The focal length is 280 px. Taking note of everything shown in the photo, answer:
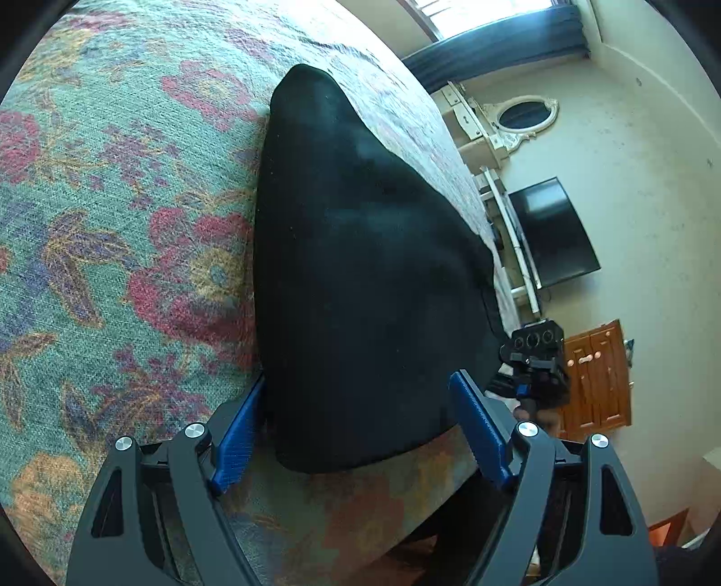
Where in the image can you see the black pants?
(361, 280)

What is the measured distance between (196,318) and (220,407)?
0.031m

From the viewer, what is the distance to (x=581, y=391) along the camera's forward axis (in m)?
1.068

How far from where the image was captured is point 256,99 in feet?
0.447

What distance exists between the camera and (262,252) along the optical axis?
0.102 metres

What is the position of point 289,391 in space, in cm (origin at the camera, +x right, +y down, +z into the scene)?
(-2.5, 3.3, 9.0)

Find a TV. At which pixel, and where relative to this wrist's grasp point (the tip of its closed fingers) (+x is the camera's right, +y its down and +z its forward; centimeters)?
(554, 230), offset (133.9, -50.1, 138.5)

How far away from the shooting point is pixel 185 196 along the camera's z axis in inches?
3.42

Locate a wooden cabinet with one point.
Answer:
[595,373]

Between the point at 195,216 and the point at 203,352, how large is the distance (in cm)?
5.2

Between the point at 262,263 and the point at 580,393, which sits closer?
the point at 262,263

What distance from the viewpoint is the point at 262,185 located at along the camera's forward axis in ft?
0.364

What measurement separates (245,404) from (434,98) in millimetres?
3201

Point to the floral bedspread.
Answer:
(112, 226)

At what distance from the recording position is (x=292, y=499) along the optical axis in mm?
86

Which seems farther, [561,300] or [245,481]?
[561,300]

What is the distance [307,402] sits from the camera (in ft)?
0.292

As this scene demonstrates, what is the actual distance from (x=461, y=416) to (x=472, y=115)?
2674mm

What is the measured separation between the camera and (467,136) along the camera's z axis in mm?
1937

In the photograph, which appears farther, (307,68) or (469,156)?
(469,156)

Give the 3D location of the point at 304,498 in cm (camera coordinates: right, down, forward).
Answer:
(-2.3, 8.3, 9.0)
